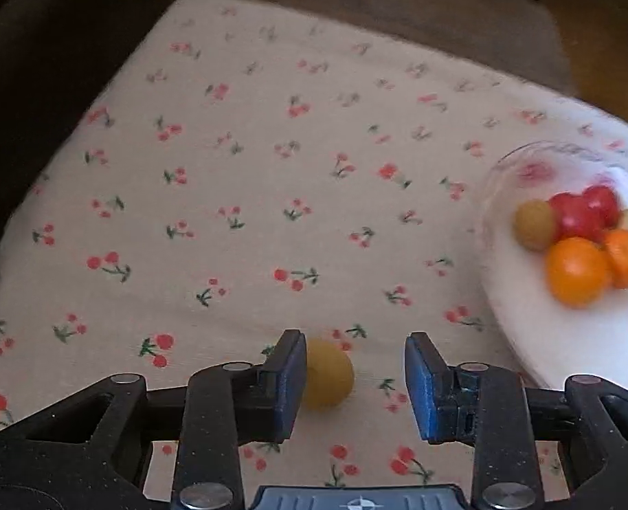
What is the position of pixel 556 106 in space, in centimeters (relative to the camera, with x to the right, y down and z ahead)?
(18.3, -11.2, 34.9)

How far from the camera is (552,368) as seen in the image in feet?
0.744

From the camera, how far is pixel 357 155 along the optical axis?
281 millimetres

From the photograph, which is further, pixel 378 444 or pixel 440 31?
pixel 440 31

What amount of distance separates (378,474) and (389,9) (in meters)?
0.336

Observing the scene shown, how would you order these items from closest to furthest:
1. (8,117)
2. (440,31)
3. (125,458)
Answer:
(125,458)
(8,117)
(440,31)

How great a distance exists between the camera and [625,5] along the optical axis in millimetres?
1123

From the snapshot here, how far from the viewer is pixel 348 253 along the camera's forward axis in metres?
0.244

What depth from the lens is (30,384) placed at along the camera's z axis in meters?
0.173

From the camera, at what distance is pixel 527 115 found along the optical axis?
1.104ft

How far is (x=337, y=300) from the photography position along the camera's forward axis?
22.9 centimetres

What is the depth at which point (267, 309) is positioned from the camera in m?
0.217

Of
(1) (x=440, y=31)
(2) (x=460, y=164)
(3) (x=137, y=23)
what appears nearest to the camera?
(2) (x=460, y=164)

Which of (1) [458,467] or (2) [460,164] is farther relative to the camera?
(2) [460,164]

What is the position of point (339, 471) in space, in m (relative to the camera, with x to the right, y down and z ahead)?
(0.009, 0.085, 0.190)

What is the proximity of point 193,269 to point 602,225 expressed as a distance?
22.3cm

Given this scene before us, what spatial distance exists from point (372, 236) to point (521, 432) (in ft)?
0.596

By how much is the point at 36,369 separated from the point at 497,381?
0.544ft

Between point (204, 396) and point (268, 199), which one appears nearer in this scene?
point (204, 396)

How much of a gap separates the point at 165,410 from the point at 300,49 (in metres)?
0.278

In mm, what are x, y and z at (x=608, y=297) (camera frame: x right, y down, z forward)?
(167, 26, 260)

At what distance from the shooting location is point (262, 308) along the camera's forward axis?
0.217 metres

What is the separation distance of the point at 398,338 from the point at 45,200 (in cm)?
17.3
